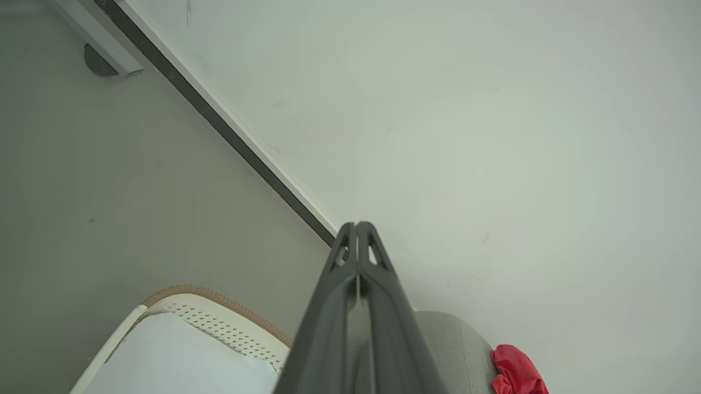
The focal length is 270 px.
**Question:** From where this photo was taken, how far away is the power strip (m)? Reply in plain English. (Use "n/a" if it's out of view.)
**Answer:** n/a

**Question:** Find the distance between pixel [56, 126] and the camera. Report lengths in m. Reply in plain English.
**Answer:** From the viewpoint of this photo, pixel [56, 126] is 0.392 meters away.

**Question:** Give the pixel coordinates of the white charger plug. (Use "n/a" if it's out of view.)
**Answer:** n/a

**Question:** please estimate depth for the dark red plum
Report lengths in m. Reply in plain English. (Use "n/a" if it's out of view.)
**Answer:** n/a

**Question:** Can you tell how far pixel [568, 293] is from the camera (m)? Reply in plain English.
**Answer:** Looking through the camera, pixel [568, 293] is about 0.795 meters away.

**Question:** What is the true 3D distance from the red scrap seen at [517, 372] to pixel [603, 65] (m)? Reply in plain English. (Use "n/a" if it's out of view.)
**Answer:** Between the red scrap seen at [517, 372] and pixel [603, 65], the distance is 0.600 meters.

